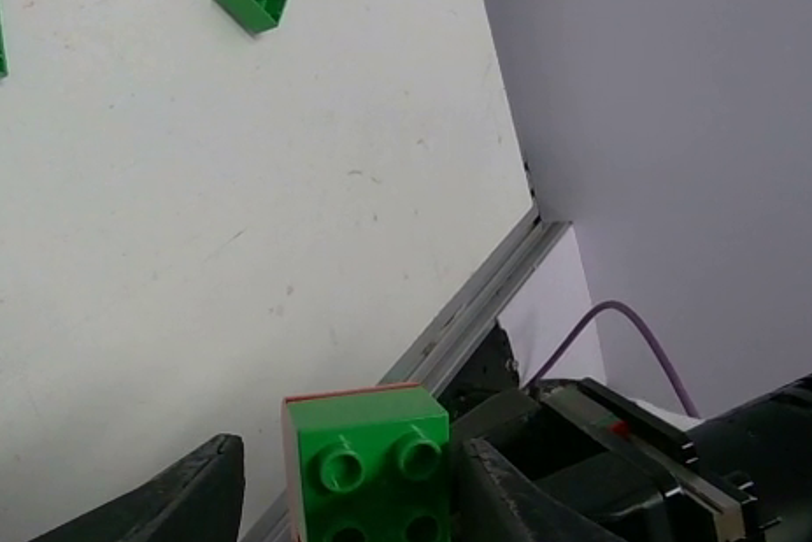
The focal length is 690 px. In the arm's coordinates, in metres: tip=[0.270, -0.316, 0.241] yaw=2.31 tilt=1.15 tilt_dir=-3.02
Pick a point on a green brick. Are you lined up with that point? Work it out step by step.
Green brick: pixel (363, 451)
Going straight down, the gripper lands at: (348, 452)
Gap right in the picture ≈ -0.004 m
Gap up in the picture ≈ 0.001 m
Picture right, in the arm's axes = (cos(yaw), sin(yaw)) = (cos(2.31), sin(2.31)) = (-0.674, 0.739)
Picture up, in the arm's axes = (-sin(yaw), cos(yaw)) = (-0.739, -0.674)
Move = gap right × picture right + gap up × picture up = -0.004 × (-0.674, 0.739) + 0.001 × (-0.739, -0.674) = (0.002, -0.004) m
New position = tip + move = (0.270, -0.316) + (0.002, -0.004) = (0.272, -0.320) m
Length of the move = √(0.002² + (-0.004)²) = 0.004 m
Lined up (within 0.02 m)? 0.004 < 0.02, so yes
